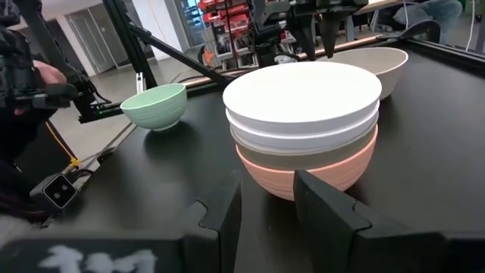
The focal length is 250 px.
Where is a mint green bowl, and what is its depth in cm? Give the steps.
Position in the image: (154, 109)
Opposite edges: (129, 118), (186, 99)
Apparent size = √((186 - 129)² + (118 - 99)²) = 60 px
Actual size ≈ 12.8 cm
Depth = focal length · actual size / apparent size = 250 · 12.8 / 60 = 53.3 cm
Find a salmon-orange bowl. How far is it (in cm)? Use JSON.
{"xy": [341, 174], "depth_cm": 20.3}
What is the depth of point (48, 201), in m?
0.373
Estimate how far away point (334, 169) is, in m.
0.198
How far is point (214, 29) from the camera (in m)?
2.341
